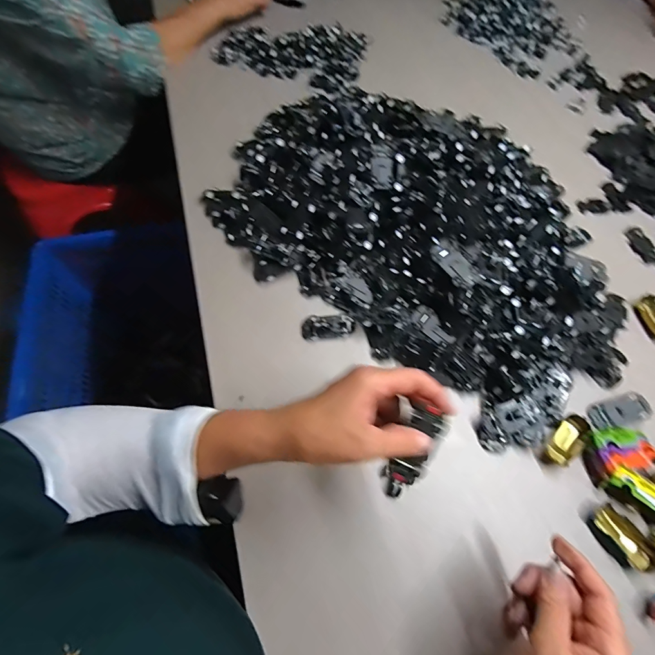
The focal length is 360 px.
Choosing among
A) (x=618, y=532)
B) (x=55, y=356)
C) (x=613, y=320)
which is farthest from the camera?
(x=55, y=356)

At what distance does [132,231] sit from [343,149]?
0.720m

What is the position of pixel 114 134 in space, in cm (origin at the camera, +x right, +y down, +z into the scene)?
(-53.6, -48.5, 91.7)

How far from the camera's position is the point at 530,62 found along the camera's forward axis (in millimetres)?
767

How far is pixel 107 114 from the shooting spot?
0.884 m

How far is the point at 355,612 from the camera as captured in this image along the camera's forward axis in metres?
0.353

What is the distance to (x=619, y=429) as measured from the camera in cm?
40.4

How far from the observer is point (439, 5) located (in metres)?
0.871

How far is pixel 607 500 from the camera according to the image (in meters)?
0.379

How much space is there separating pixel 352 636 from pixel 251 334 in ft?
1.075

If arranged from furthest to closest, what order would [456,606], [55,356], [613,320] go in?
[55,356], [613,320], [456,606]

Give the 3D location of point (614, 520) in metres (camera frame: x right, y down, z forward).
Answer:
(0.301, 0.202, 0.382)

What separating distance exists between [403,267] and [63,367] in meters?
1.152

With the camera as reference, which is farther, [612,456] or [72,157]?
[72,157]

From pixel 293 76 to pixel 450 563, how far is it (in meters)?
0.834

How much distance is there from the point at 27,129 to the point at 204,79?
0.492 m

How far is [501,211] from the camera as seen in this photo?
492 millimetres

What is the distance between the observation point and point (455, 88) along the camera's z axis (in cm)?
73.1

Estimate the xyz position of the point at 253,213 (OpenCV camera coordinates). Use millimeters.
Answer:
(-107, -165, 525)

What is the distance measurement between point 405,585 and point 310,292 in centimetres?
33.8

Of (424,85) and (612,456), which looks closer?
(612,456)

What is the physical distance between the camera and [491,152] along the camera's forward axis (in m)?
0.567

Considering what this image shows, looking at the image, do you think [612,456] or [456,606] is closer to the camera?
[456,606]
